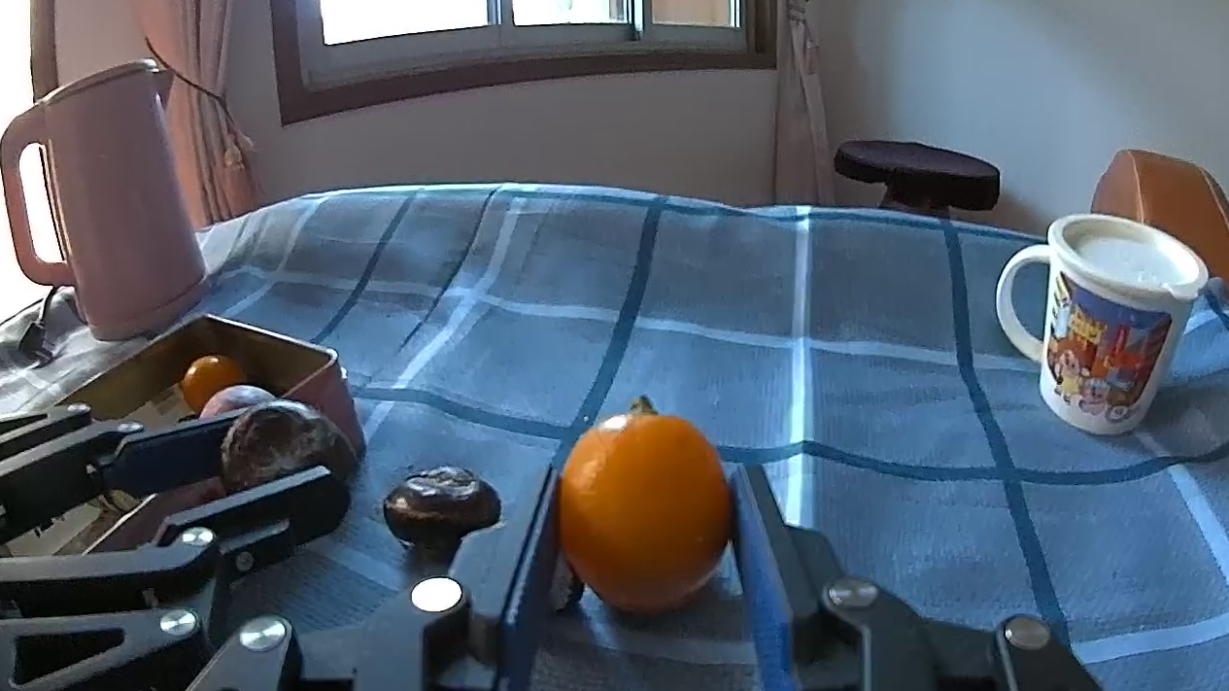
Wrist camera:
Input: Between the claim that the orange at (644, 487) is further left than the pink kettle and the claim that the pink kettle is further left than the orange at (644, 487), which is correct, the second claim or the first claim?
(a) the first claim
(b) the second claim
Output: b
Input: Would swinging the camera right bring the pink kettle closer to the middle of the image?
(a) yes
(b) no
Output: b
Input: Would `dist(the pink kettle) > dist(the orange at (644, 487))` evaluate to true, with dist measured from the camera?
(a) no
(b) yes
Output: b
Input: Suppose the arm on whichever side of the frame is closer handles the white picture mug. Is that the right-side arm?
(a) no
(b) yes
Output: b
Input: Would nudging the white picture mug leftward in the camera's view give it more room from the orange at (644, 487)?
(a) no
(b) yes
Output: a
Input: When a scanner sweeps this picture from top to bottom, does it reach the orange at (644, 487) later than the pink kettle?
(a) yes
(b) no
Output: a
